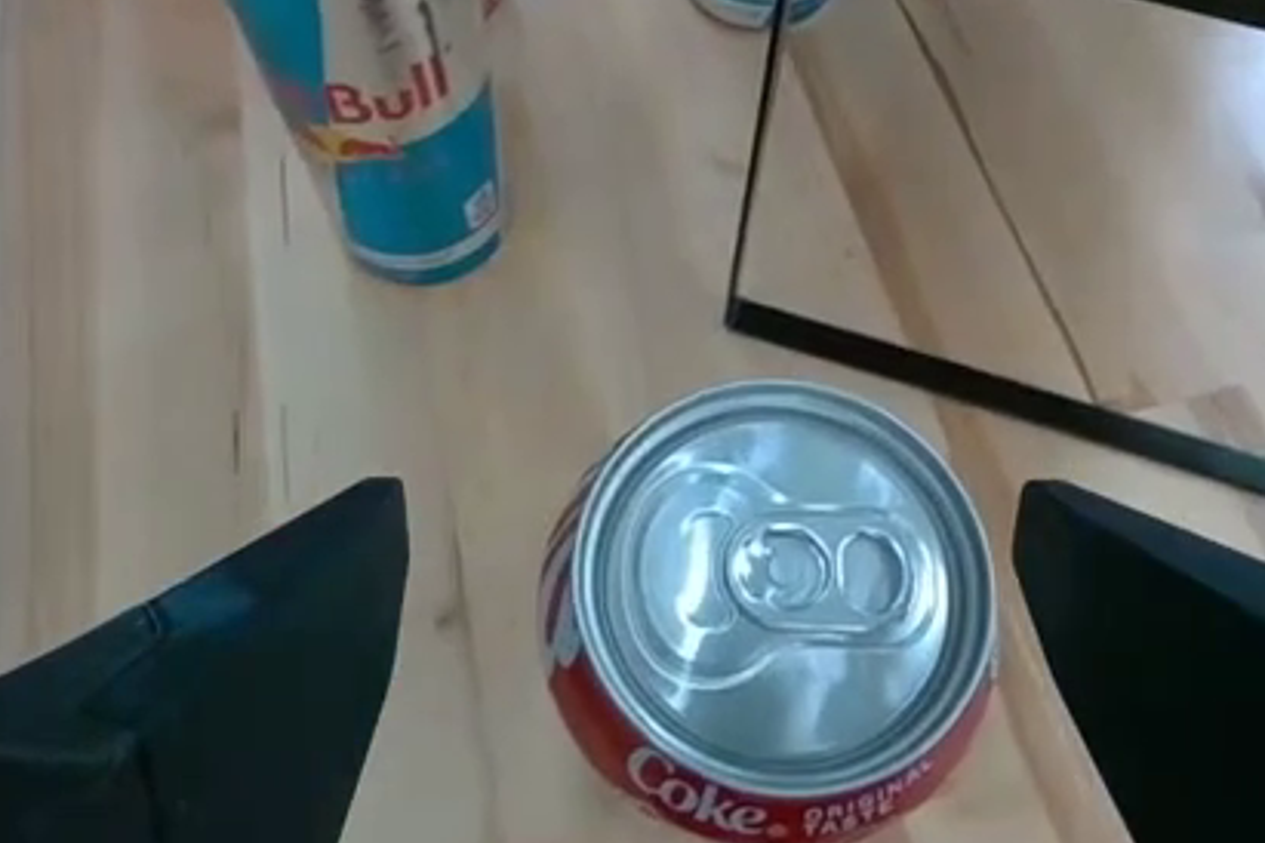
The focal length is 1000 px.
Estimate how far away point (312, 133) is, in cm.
23.0
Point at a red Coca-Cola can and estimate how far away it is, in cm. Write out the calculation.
Position in the image: (767, 598)
Edge pixels: (543, 615), (995, 615)
Apparent size = 995 - 543 = 452 px
Real size ≈ 5.8 cm
Distance = focal length * real size / apparent size = 1000 * 5.8 / 452 = 12.8 cm
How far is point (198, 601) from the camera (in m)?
0.075
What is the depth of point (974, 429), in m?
0.269
